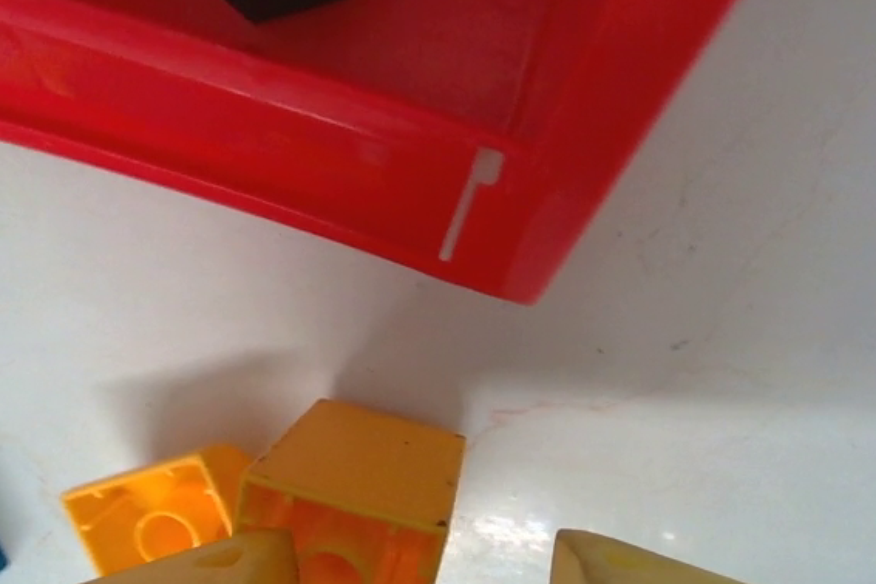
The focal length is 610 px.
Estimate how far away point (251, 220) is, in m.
0.124
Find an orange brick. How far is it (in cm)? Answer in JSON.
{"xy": [356, 535], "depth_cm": 9.4}
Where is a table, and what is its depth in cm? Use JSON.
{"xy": [726, 356], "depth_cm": 12.1}
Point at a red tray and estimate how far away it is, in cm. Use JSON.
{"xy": [387, 141], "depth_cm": 7.5}
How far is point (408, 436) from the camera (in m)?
0.119
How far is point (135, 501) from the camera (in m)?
0.123
